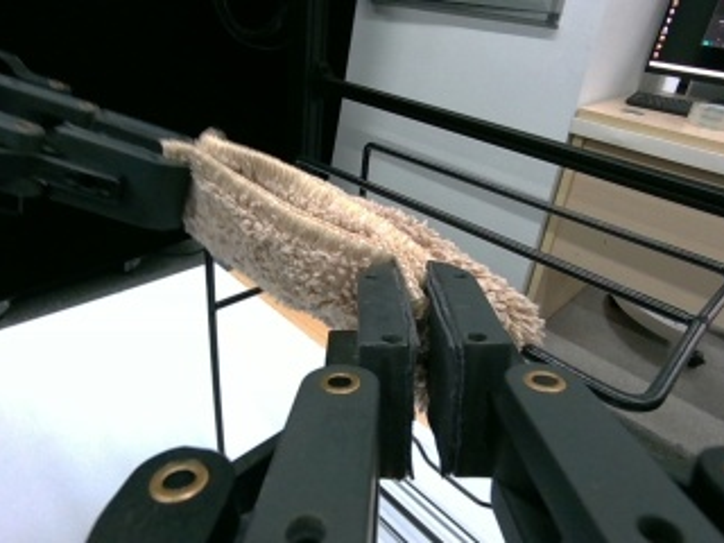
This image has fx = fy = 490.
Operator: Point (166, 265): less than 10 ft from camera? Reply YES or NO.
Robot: YES.
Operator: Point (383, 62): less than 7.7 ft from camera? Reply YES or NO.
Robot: YES.
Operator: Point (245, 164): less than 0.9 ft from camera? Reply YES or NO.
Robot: YES.
